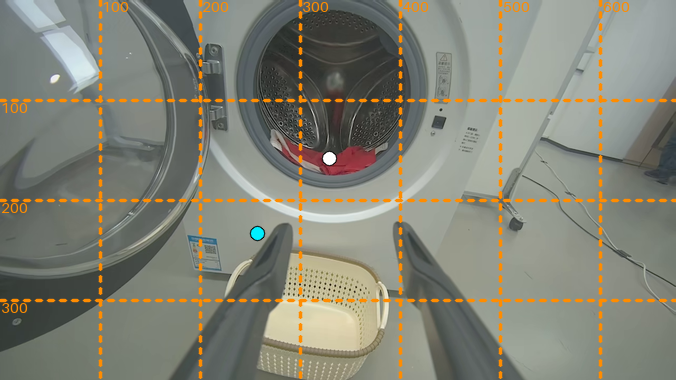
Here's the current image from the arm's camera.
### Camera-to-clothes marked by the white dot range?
22.4 in

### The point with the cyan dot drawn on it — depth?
22.2 in

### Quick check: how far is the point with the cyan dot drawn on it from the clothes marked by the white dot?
9.0 in

